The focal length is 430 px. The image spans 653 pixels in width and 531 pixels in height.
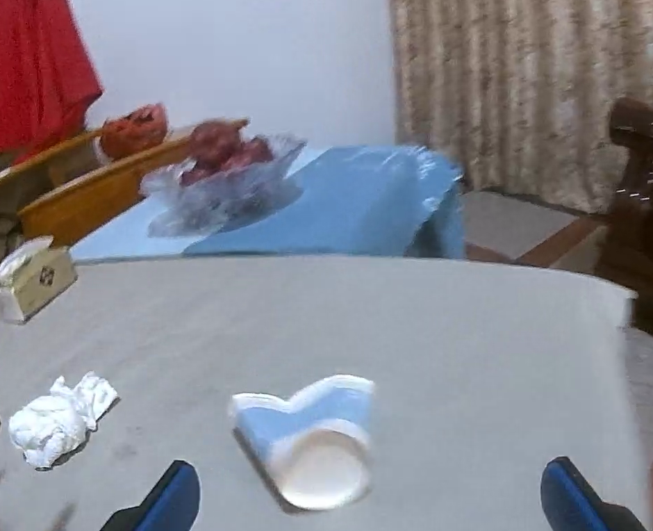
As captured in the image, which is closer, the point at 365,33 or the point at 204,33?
the point at 204,33

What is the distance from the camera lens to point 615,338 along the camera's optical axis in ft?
0.927

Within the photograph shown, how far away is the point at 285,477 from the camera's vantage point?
18.1 centimetres

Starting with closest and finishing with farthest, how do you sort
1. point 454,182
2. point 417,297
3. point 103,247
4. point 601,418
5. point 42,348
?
point 601,418, point 417,297, point 42,348, point 103,247, point 454,182

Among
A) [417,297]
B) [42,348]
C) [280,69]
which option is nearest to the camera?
[417,297]

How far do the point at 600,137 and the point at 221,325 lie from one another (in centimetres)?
191.0

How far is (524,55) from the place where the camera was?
171.9cm

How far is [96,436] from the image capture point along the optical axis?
0.267 meters

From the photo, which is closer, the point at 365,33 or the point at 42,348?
the point at 42,348

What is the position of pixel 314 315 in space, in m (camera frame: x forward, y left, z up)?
(0.363, 0.010, -0.042)

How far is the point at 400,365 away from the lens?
0.287 metres

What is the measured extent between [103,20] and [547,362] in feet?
5.877

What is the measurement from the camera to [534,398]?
9.32 inches

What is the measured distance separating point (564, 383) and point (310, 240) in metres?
0.334

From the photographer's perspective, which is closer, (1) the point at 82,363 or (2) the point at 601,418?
(2) the point at 601,418

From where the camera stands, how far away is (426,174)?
2.868ft

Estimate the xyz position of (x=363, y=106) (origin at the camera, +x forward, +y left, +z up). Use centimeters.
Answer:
(227.0, -18.7, 89.3)

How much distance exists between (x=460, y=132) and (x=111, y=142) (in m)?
1.705

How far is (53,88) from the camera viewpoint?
1.003 m

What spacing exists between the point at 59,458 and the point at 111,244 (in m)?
0.476

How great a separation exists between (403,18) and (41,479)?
257.3 centimetres

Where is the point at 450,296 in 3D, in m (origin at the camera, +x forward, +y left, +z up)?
(0.355, -0.106, -0.025)

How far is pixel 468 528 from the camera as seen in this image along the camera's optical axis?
0.554 feet
